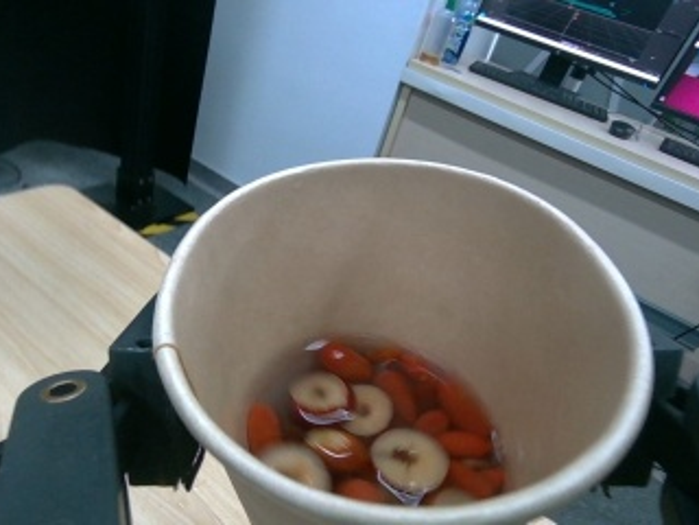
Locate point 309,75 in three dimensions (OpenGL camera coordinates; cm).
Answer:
(-13.0, 59.8, -151.2)

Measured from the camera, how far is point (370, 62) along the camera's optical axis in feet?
4.59

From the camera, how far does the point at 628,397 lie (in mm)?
65

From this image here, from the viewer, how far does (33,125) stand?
1.48 metres

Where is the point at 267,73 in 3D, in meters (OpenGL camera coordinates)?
(-0.277, 0.638, -1.587)

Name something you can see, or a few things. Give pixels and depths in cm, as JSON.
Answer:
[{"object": "cup", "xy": [481, 274], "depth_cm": 11.3}]

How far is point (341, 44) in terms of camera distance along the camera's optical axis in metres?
1.42

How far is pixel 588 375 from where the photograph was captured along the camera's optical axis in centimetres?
8.0

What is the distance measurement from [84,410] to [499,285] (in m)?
0.09

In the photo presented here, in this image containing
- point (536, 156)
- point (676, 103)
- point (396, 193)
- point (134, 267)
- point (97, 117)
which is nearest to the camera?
point (396, 193)

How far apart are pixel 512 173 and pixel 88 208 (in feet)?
3.55

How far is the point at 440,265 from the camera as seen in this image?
12.3 cm

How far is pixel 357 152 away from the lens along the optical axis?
152.9 centimetres

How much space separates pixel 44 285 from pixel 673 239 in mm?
1301

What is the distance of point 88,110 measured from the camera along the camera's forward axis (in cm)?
154.4

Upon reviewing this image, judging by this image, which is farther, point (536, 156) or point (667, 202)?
point (536, 156)

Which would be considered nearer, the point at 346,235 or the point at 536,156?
the point at 346,235

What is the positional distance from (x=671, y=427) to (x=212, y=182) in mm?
1966
